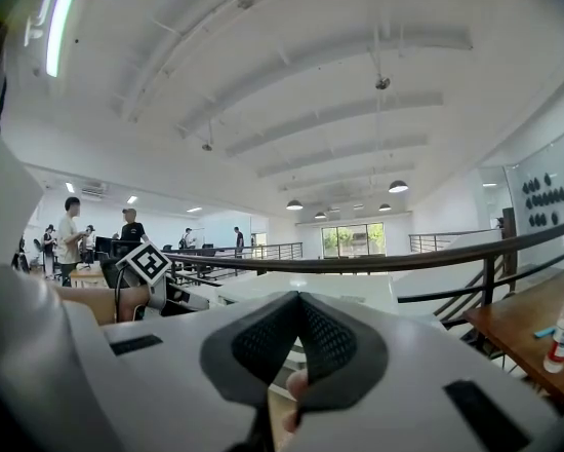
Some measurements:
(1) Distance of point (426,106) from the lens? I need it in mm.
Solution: Close to 1759 millimetres.
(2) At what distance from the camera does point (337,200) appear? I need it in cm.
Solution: I'd estimate 606.4 centimetres.
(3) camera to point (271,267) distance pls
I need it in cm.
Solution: The camera is 100.9 centimetres from point (271,267).
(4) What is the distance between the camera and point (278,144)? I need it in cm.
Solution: Close to 380.3 centimetres.
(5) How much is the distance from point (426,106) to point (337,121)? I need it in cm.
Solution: Roughly 193.2 centimetres in a straight line.
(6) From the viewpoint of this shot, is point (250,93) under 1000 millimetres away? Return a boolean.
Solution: False
